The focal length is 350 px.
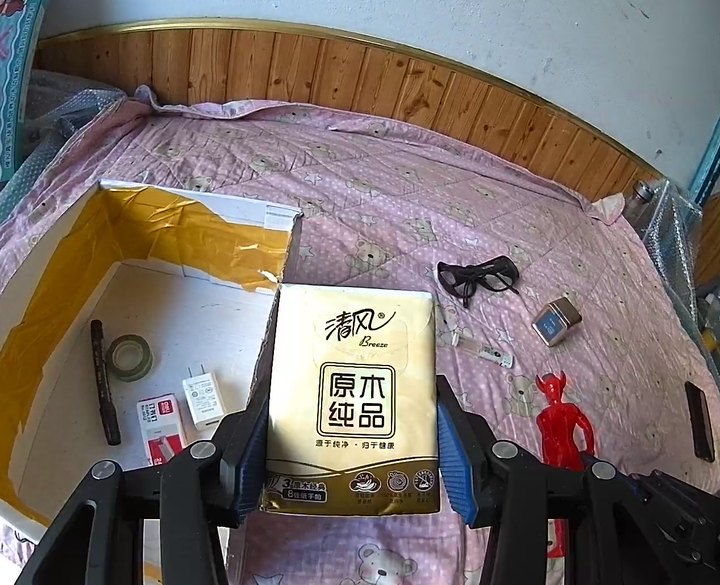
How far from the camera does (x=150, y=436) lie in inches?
9.17

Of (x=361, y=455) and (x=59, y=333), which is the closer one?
(x=361, y=455)

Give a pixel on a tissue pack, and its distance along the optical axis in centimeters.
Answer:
(350, 395), 10.0 centimeters

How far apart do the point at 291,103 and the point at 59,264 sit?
1.850ft

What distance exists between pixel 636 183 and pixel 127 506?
3.706 ft

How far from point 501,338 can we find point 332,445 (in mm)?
383

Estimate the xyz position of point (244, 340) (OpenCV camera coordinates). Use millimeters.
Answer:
(-116, 48, 336)

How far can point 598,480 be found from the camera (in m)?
0.059

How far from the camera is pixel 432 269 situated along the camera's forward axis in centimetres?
48.4

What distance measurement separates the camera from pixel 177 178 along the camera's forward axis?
46.9 cm

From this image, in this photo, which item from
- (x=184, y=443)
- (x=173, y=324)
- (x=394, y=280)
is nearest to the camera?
(x=184, y=443)

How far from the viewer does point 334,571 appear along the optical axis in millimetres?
211

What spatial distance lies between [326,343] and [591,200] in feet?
3.471

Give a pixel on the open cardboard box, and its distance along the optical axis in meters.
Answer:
(182,224), 0.314 meters

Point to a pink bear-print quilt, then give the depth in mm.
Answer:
(467, 224), 584 mm

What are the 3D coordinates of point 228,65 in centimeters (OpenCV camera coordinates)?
(-27.0, -47.0, 57.6)

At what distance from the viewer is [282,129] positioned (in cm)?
63.8

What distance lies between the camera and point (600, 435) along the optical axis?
0.354 meters

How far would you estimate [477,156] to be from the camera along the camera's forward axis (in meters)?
0.751

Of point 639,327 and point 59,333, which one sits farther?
point 639,327
